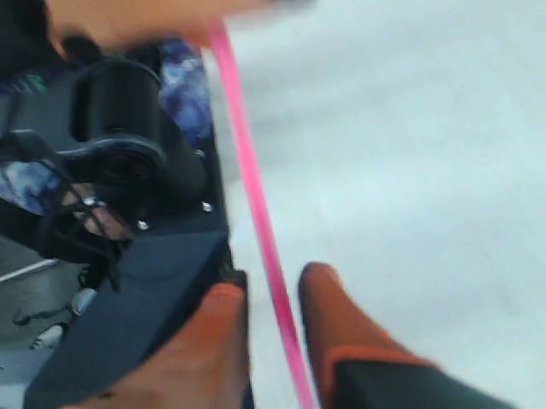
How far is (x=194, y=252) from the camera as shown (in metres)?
0.437

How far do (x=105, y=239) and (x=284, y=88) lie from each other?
0.279 metres

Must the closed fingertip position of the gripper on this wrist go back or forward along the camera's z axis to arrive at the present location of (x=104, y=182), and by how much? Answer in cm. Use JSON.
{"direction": "forward", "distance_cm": 23.7}

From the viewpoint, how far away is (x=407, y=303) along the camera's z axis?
0.375 meters

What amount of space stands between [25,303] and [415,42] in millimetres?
1406

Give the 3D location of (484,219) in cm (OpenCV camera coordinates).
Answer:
(20.0, 3.0, 40.0)

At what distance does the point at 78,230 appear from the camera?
44.8 centimetres

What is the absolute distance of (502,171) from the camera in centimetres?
42.1

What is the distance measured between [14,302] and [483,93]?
1486 millimetres

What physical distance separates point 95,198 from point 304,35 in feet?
1.147

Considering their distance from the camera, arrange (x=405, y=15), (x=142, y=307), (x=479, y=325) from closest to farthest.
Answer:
1. (x=479, y=325)
2. (x=142, y=307)
3. (x=405, y=15)

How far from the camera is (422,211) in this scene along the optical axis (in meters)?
0.415

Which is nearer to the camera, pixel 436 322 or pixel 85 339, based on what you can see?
pixel 436 322

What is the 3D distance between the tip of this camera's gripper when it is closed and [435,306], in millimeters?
295

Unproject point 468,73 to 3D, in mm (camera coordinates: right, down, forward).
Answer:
(228, -132, 491)

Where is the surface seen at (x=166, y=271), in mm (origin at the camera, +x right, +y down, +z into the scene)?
(-110, 88, 440)

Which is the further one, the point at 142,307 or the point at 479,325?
the point at 142,307

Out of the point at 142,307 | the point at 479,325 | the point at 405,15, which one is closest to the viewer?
the point at 479,325

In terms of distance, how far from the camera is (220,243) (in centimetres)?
43.4

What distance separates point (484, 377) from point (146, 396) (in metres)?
0.352

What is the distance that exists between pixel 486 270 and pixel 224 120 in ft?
1.093

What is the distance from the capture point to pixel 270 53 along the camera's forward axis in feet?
1.891

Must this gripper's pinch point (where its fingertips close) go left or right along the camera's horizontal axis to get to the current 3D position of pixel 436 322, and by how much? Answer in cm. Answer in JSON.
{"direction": "right", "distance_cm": 13.9}

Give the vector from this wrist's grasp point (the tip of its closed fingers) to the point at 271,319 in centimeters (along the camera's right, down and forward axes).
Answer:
(-0.2, 8.9, 27.1)

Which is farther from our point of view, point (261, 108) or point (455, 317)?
point (261, 108)

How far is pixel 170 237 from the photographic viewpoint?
44.4cm

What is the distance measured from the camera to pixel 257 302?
0.402 m
